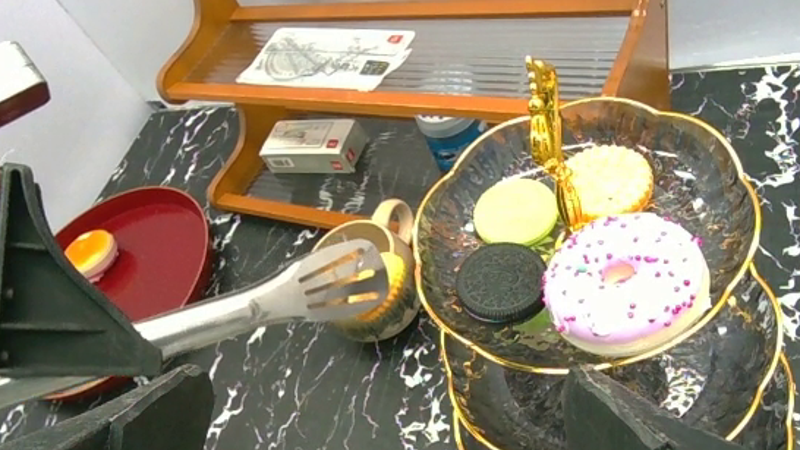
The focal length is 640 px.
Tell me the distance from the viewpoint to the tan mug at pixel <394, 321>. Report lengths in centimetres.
Looks like 56.2 centimetres.
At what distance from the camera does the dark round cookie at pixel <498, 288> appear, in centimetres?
Maybe 30.3 centimetres.
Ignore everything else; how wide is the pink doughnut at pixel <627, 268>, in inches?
That'd be about 2.6 inches.
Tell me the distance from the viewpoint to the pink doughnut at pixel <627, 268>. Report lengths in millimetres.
Roughly 264 millimetres from the viewpoint.
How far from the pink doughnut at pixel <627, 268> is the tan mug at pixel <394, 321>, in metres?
Straight line: 0.318 metres.
